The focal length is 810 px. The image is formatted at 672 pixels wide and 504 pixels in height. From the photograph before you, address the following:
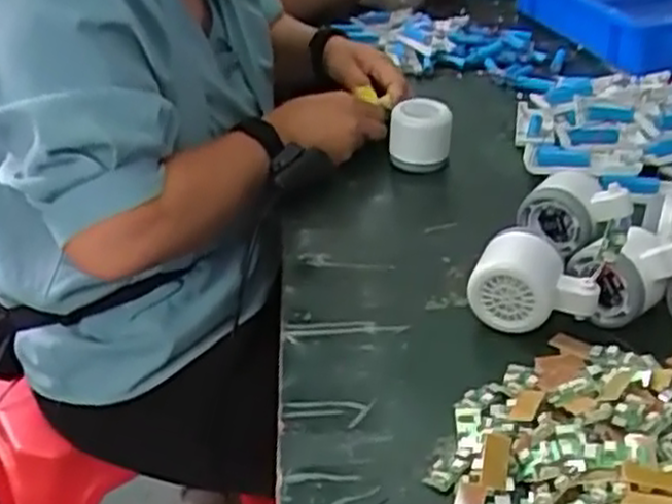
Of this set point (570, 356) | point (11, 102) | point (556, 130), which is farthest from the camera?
point (556, 130)

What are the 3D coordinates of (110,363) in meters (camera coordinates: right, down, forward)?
(-0.212, 0.105, 0.781)

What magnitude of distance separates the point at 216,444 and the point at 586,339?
0.445 metres

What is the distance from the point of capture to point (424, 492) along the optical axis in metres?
0.437

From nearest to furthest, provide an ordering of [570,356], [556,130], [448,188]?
[570,356] → [448,188] → [556,130]

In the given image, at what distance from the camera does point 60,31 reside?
639 mm

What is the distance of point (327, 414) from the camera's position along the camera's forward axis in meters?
0.494

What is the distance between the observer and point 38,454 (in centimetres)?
89.5

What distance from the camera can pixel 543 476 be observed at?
427 millimetres

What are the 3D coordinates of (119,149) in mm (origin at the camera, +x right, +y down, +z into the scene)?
(-161, -76, 616)

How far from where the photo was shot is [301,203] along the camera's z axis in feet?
2.514

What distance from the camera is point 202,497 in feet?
4.629

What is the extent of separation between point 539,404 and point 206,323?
0.415 metres

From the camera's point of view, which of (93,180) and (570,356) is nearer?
(570,356)

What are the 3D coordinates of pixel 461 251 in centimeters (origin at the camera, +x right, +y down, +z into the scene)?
(10.3, 0.0, 66.1)

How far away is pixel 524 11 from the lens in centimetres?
157.0

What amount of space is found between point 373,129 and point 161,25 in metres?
0.245

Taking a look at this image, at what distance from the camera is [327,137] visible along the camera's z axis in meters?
0.808

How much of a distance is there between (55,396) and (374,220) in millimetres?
360

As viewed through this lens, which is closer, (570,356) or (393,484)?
(393,484)

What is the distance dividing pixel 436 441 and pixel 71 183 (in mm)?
342
